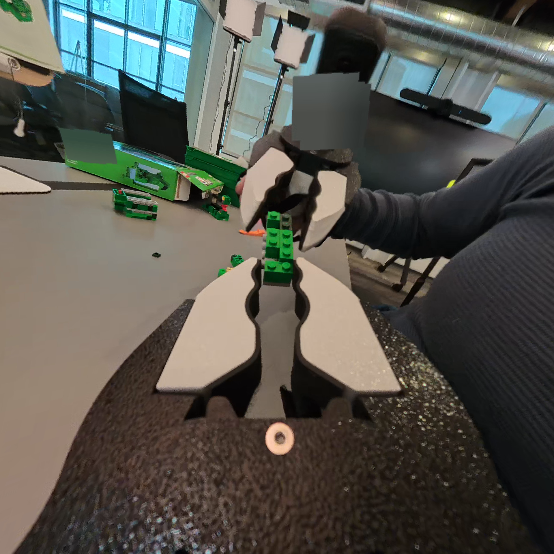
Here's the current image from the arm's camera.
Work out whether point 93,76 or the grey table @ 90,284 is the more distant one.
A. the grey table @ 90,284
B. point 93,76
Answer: B
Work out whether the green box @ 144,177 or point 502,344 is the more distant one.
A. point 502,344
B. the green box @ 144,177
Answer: B
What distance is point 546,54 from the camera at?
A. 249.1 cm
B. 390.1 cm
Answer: A
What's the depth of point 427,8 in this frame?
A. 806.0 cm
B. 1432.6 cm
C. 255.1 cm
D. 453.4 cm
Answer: C
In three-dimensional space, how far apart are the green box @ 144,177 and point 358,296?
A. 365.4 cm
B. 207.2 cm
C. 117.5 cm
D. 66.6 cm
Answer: B
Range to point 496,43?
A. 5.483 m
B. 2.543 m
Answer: B
